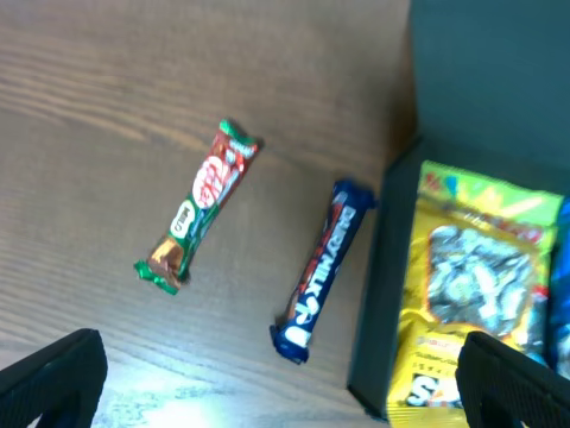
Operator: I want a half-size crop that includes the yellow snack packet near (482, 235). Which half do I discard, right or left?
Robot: left
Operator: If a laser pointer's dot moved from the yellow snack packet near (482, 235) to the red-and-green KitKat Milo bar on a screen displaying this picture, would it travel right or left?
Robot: left
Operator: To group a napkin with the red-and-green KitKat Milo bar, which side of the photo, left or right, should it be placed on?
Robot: left
